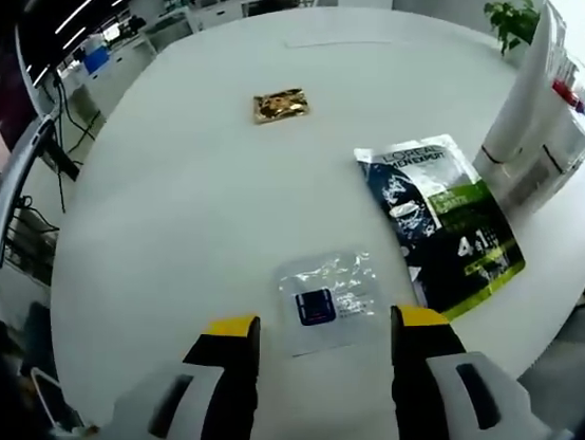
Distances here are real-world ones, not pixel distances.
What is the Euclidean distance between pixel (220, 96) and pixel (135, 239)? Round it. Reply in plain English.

Straight-line distance, pixel (220, 96) to pixel (135, 239): 22 centimeters.

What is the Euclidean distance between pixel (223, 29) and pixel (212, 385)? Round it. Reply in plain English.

Straight-line distance, pixel (223, 29) to pixel (212, 385): 92 centimeters.

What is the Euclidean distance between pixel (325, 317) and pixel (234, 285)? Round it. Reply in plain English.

Straight-line distance, pixel (325, 317) to pixel (234, 285): 7 centimeters.

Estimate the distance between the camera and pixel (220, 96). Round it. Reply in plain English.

Along the camera's viewing axis, pixel (220, 96) is 27 centimeters out.

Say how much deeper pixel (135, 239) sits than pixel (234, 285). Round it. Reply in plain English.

Measured from the camera, pixel (135, 239) sits behind pixel (234, 285) by 3 centimeters.

